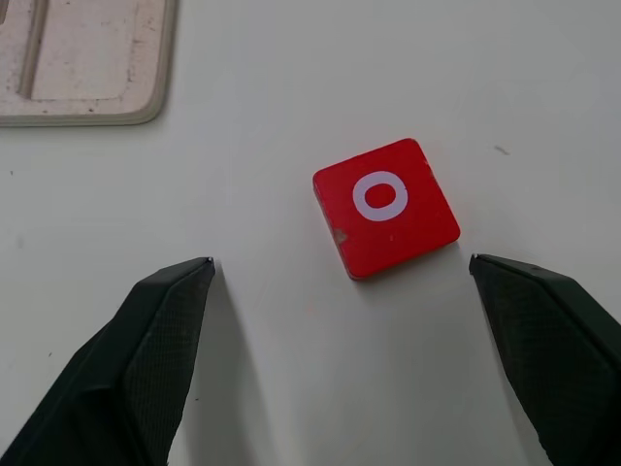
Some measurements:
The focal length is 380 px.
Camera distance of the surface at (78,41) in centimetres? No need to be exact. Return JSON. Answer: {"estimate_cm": 13}
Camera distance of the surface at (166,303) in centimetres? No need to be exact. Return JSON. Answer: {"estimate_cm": 7}
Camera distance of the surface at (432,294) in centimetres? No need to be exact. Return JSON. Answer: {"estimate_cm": 11}
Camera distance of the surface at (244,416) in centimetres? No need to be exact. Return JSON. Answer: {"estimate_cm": 10}
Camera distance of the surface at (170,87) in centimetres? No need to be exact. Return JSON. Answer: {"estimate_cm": 12}
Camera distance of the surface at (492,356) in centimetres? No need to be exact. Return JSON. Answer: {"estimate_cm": 10}
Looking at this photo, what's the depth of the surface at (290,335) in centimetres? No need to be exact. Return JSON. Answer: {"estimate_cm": 10}
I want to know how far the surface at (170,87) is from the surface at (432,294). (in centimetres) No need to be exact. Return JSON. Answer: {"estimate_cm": 10}
